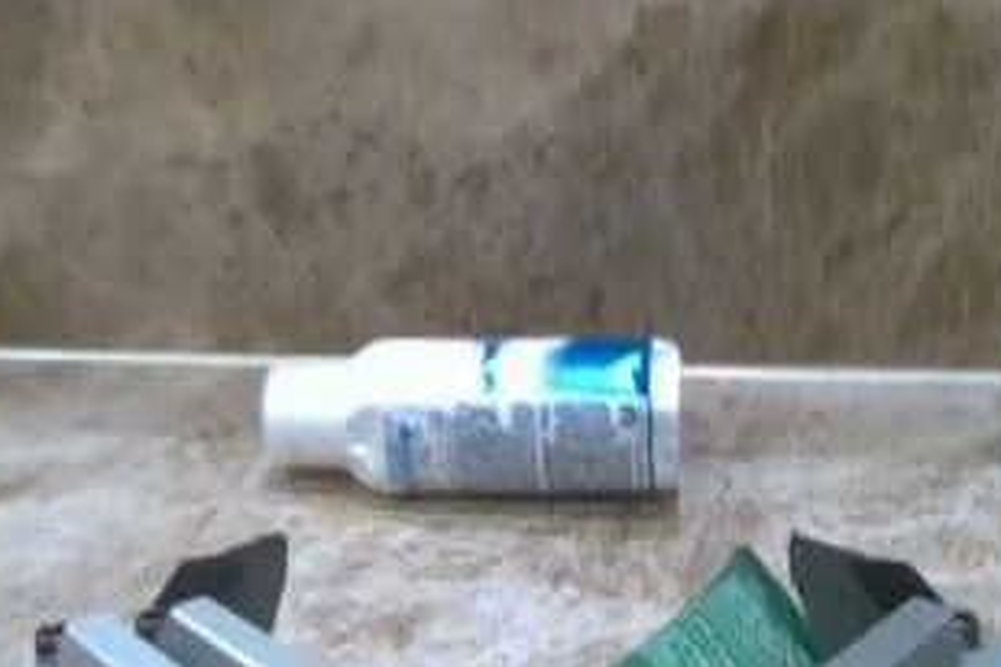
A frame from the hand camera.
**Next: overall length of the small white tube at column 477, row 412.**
141 millimetres

